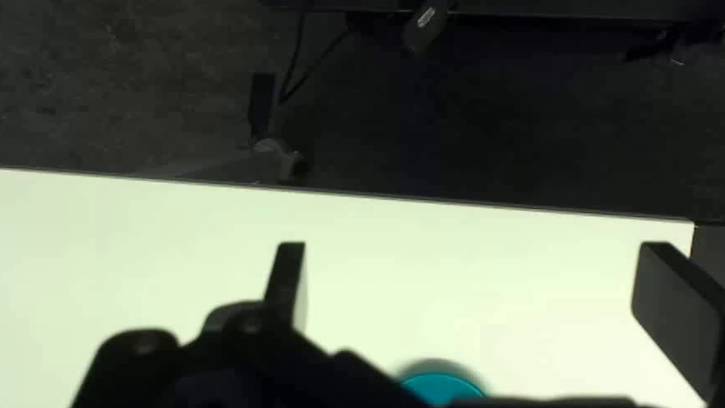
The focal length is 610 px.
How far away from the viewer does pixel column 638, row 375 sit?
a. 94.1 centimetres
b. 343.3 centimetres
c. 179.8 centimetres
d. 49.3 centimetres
d. 49.3 centimetres
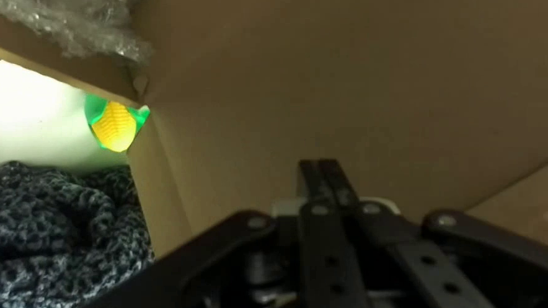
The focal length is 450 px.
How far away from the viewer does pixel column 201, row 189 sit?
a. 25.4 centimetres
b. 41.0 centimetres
a. 25.4 centimetres
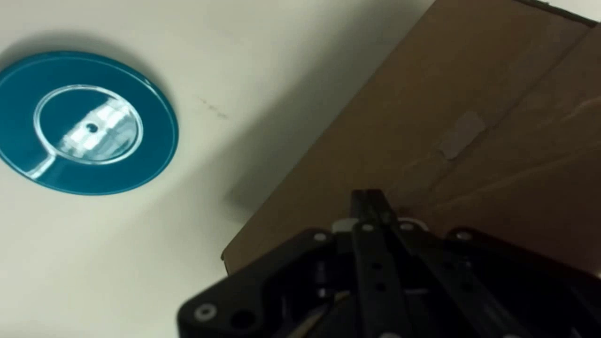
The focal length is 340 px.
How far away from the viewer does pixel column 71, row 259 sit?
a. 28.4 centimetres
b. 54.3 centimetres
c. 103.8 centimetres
a. 28.4 centimetres
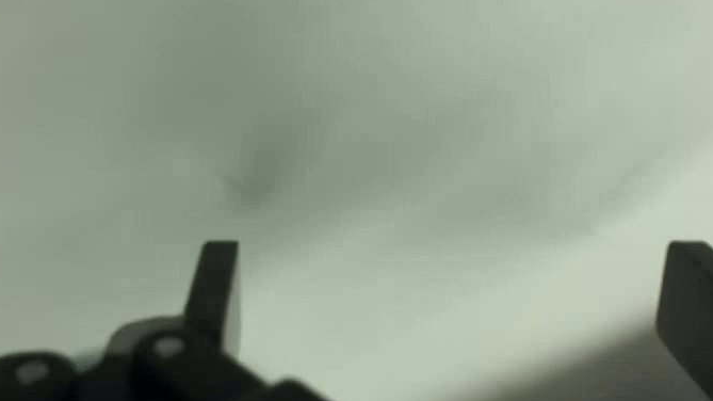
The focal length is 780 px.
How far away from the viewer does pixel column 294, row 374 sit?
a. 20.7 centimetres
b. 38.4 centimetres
a. 20.7 centimetres
